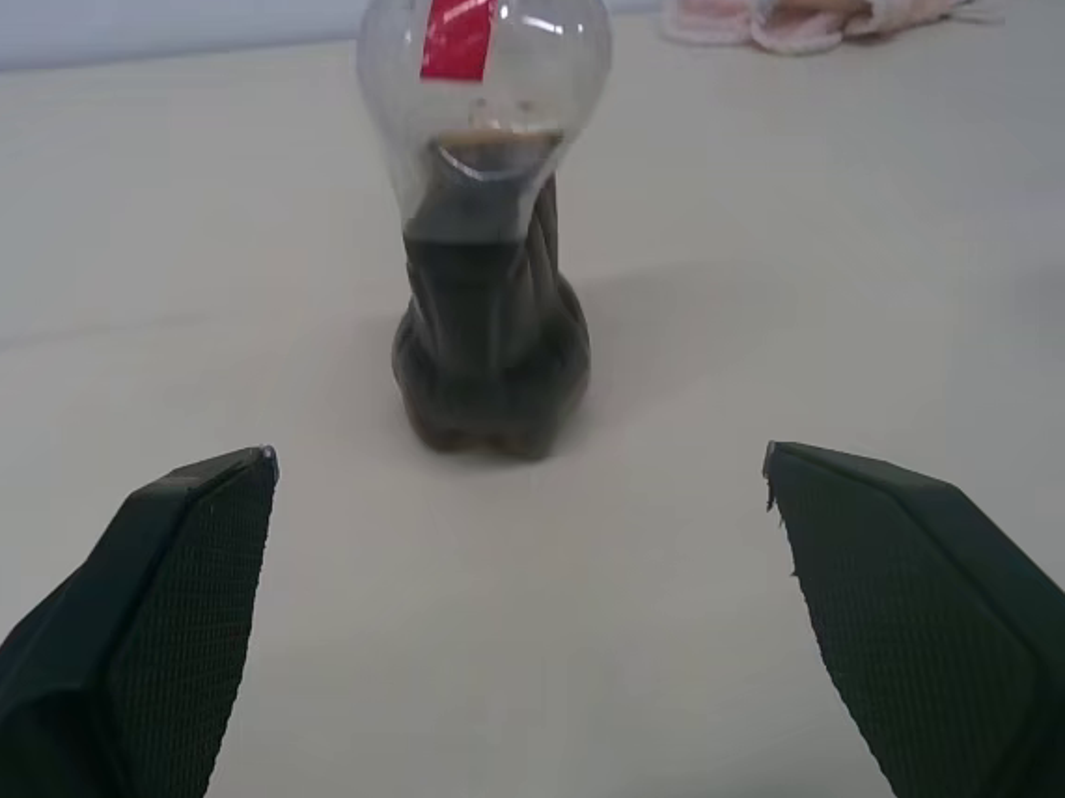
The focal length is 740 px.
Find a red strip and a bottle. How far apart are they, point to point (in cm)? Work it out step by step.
Red strip: at (457, 23), depth ≈ 14.5 cm
Bottle: at (487, 43), depth ≈ 14.5 cm
Difference across the image ≈ 0.7 cm
Depth difference = 14.5 − 14.5 = 0.0 cm
Distance = √(difference across the image² + depth difference²) = √(0.7² + 0.0²) = 0.7 cm
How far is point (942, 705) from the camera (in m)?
0.07
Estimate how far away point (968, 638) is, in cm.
6.4
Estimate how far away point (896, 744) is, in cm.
7.4
